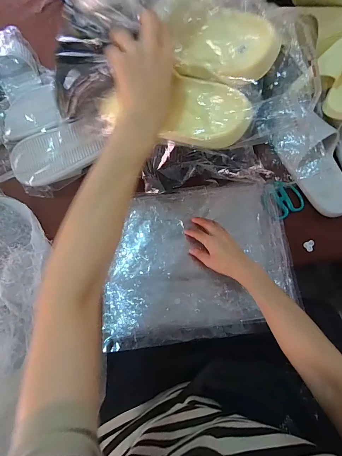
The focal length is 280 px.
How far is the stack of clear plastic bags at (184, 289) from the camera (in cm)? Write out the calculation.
Edge pixels: (103, 298), (300, 298)
Actual size ≈ 42.1 cm
Size in pixels = 300 − 103 = 197 px
Depth = focal length × actual size ÷ size in pixels = 280 × 42.1 ÷ 197 = 59.8 cm
